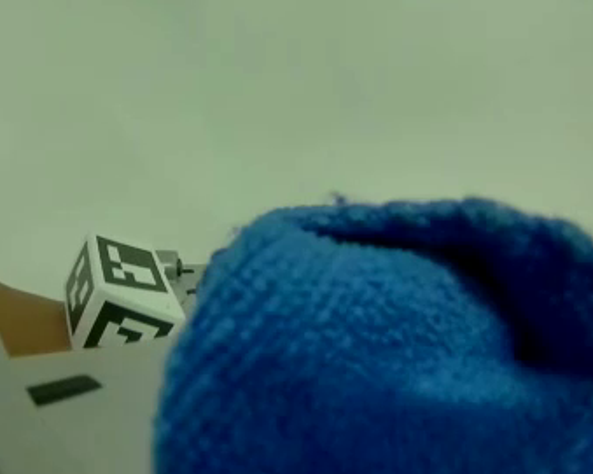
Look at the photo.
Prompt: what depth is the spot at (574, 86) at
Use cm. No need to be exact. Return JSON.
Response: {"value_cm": 21}

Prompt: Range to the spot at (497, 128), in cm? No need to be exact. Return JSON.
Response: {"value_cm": 31}

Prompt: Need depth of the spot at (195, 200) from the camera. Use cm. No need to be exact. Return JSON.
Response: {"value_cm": 71}

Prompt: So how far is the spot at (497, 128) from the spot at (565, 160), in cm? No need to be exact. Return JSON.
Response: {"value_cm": 12}

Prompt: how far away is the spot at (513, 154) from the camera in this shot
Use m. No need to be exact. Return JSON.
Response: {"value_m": 0.31}

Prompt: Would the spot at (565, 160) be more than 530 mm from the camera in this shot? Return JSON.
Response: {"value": false}

